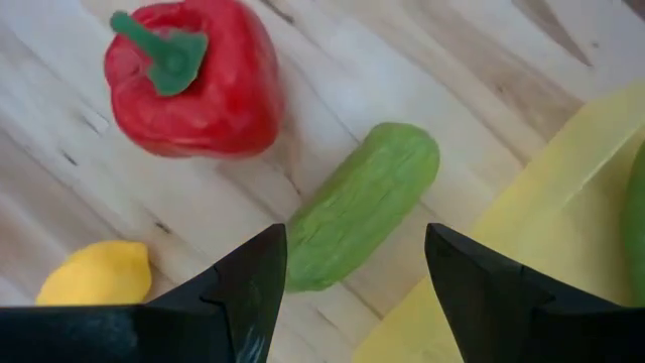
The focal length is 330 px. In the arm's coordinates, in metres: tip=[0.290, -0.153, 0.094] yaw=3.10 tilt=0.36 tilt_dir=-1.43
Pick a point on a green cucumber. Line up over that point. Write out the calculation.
Green cucumber: pixel (341, 225)
Spot straight below the gripper: (355, 219)
Error right in the picture ≈ -0.008 m
Error up in the picture ≈ -0.003 m
Picture right, in the arm's axes = (cos(yaw), sin(yaw)) = (cos(3.10), sin(3.10)) = (-0.999, 0.042)
Picture up, in the arm's axes = (-sin(yaw), cos(yaw)) = (-0.042, -0.999)
Move = error right × picture right + error up × picture up = -0.008 × (-0.999, 0.042) + (-0.003) × (-0.042, -0.999) = (0.008, 0.003) m
Target = tip + move = (0.290, -0.153) + (0.008, 0.003) = (0.298, -0.150) m
Distance to move = √(0.008² + 0.003²) = 0.009 m
Lined up before moving (within 0.02 m)? 0.009 < 0.02, so yes
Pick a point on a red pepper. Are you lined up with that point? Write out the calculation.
Red pepper: pixel (198, 106)
Spot straight below the gripper: (355, 219)
Error right in the picture ≈ -0.065 m
Error up in the picture ≈ 0.049 m
Picture right, in the arm's axes = (cos(yaw), sin(yaw)) = (cos(3.10), sin(3.10)) = (-0.999, 0.042)
Picture up, in the arm's axes = (-sin(yaw), cos(yaw)) = (-0.042, -0.999)
Move = error right × picture right + error up × picture up = -0.065 × (-0.999, 0.042) + 0.049 × (-0.042, -0.999) = (0.063, -0.052) m
Target = tip + move = (0.290, -0.153) + (0.063, -0.052) = (0.353, -0.205) m
Distance to move = √(0.063² + (-0.052)²) = 0.082 m
Lined up (within 0.02 m)? 0.082 ≥ 0.02, so no
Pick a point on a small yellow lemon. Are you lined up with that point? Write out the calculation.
Small yellow lemon: pixel (104, 276)
Spot straight below the gripper: (355, 219)
Error right in the picture ≈ -0.139 m
Error up in the picture ≈ -0.034 m
Picture right, in the arm's axes = (cos(yaw), sin(yaw)) = (cos(3.10), sin(3.10)) = (-0.999, 0.042)
Picture up, in the arm's axes = (-sin(yaw), cos(yaw)) = (-0.042, -0.999)
Move = error right × picture right + error up × picture up = -0.139 × (-0.999, 0.042) + (-0.034) × (-0.042, -0.999) = (0.140, 0.028) m
Target = tip + move = (0.290, -0.153) + (0.140, 0.028) = (0.430, -0.125) m
Distance to move = √(0.140² + 0.028²) = 0.143 m
Lined up (within 0.02 m)? 0.143 ≥ 0.02, so no
